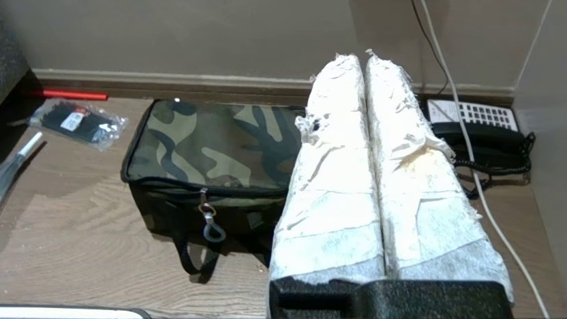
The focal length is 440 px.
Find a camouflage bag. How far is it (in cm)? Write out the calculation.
Location: (209, 161)
Edges: (204, 281), (214, 103)
Size in pixels = √((214 − 204)² + (281 − 103)²) = 178 px
True size ≈ 31.7 cm
Distance from the camera = focal length × true size ÷ size in pixels = 440 × 31.7 ÷ 178 = 78.4 cm
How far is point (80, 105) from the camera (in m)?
1.056
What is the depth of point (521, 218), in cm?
85.3
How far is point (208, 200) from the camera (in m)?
0.712
